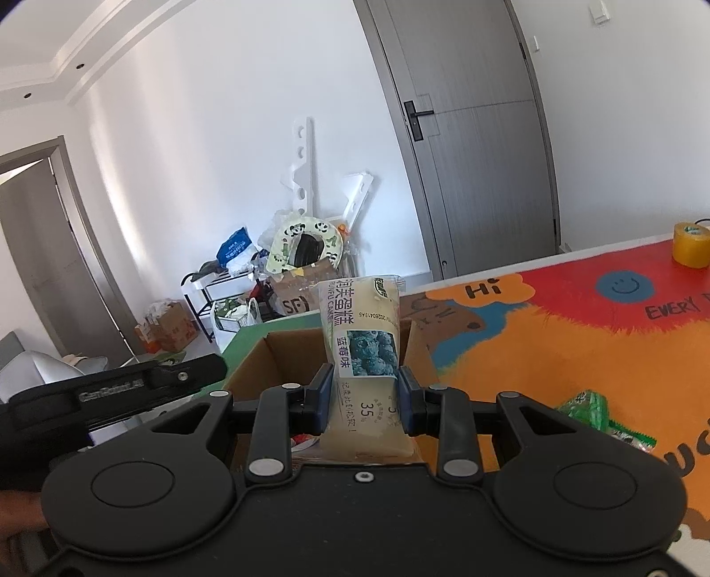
In terms of distance to the camera, between the spot at pixel column 368, row 106 and the spot at pixel column 120, row 329 the larger belongs to the spot at pixel column 120, row 329.
The distance between the lens and the spot at pixel column 423, row 254 is 2.02 m.
From the camera's viewpoint, the farther of the spot at pixel column 229, row 165 and the spot at pixel column 498, row 489 is the spot at pixel column 229, row 165.
Depth-wise, the spot at pixel column 363, row 33 exceeds the spot at pixel column 256, row 389 by 1.14 m.
The straight-line distance between the spot at pixel column 229, row 165 and the spot at pixel column 256, row 389 is 1.94 m.
A string stretched from the spot at pixel column 498, row 489 to the spot at pixel column 423, row 254 would measure 2.02 m.
